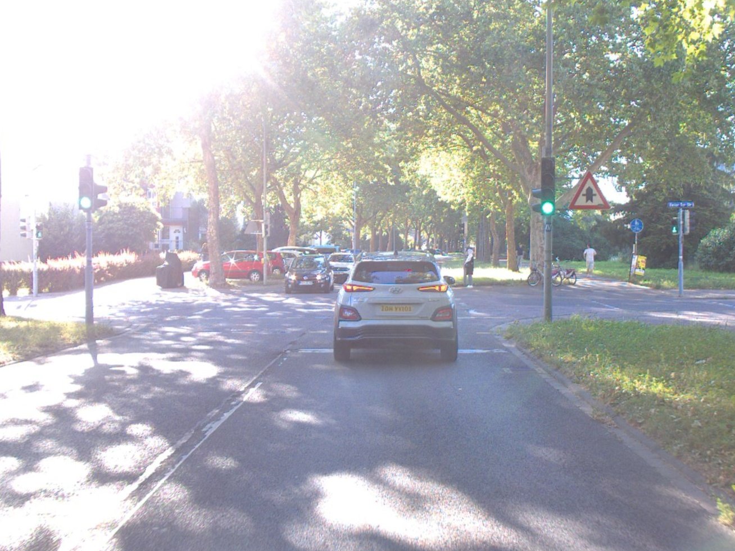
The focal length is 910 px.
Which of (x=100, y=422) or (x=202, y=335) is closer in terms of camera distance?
(x=100, y=422)

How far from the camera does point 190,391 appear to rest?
1043cm

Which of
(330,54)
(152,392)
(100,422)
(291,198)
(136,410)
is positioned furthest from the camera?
(291,198)

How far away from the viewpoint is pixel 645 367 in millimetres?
10409

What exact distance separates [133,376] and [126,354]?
3.04 metres

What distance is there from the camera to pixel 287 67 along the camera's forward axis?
40.6 metres

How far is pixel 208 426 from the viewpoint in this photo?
8.15 m

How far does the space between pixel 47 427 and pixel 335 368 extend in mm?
4769

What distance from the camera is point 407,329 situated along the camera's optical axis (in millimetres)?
12381

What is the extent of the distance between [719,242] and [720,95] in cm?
2441

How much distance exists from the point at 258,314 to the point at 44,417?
14914mm

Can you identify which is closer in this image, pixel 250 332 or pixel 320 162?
pixel 250 332

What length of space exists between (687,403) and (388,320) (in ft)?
16.2

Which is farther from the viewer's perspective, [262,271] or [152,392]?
[262,271]

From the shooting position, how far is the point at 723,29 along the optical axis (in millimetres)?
15555

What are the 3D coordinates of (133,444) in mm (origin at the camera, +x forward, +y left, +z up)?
(7452, 1889, -1300)

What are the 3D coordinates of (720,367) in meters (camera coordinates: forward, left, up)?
(10.33, -4.06, -1.01)

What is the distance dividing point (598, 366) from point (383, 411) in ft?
10.9

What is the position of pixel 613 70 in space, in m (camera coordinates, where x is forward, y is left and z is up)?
(32.74, -9.00, 7.17)

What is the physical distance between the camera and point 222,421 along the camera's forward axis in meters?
8.44

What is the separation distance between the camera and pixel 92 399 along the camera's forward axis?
9.83 m

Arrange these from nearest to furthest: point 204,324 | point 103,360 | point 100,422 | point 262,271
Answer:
point 100,422 → point 103,360 → point 204,324 → point 262,271

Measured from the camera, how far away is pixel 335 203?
66.7 m
